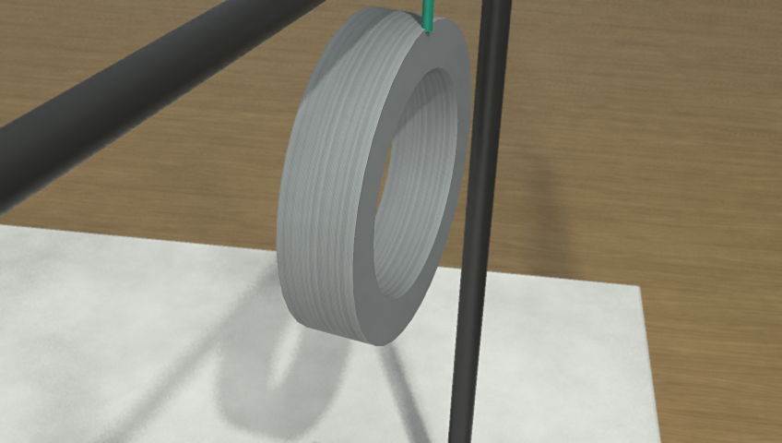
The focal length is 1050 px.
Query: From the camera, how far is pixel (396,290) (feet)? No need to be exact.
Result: 1 ft.
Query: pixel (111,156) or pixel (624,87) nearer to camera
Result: Pixel (111,156) is closer to the camera.
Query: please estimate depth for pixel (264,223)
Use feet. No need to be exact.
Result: Approximately 8 ft.
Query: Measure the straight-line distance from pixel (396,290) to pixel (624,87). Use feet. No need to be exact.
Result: 10 ft or so.
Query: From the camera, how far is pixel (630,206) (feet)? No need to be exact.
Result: Pixel (630,206) sits about 8 ft away.
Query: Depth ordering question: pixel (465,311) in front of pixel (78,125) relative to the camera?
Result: Nope.
